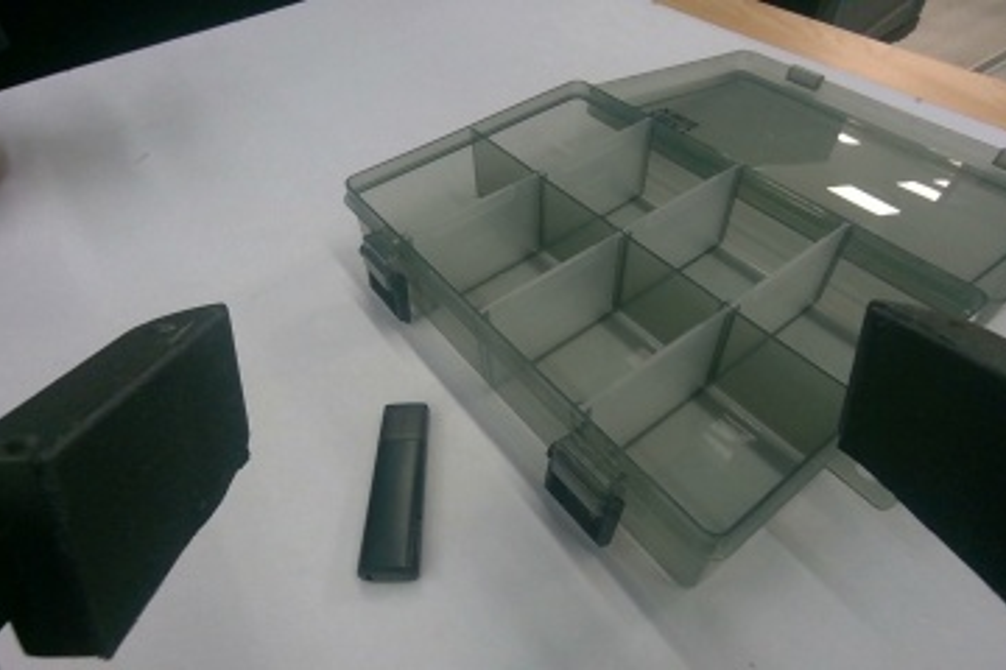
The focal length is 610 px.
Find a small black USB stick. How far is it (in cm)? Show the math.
Position in the image: (395, 489)
Opposite edges: (371, 491), (424, 494)
Size in pixels = sqrt((424 - 371)^2 + (494 - 491)^2) = 53 px
Real size ≈ 1.7 cm
Depth = focal length * real size / size in pixels = 610 * 1.7 / 53 = 19.6 cm
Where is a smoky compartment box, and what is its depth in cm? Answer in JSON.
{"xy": [632, 322], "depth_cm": 24.3}
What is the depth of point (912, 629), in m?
0.165
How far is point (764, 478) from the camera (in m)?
0.196
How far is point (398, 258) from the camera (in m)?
0.228
